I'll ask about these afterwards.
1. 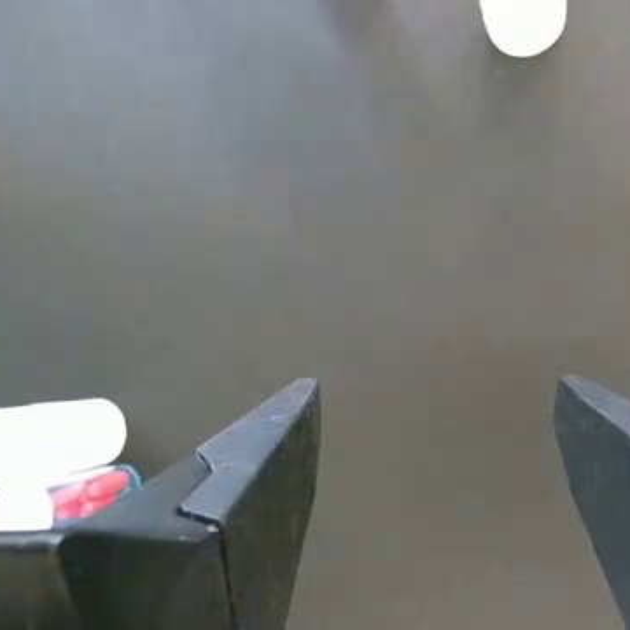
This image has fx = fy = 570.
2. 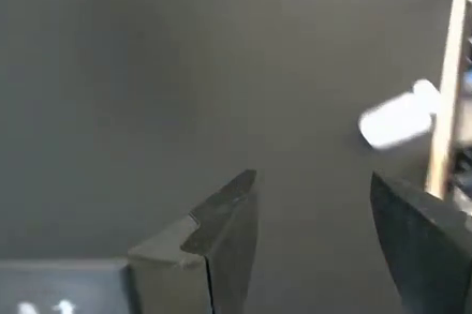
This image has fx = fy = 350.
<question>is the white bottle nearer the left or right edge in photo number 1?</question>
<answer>right</answer>
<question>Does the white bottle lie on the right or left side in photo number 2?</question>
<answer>right</answer>
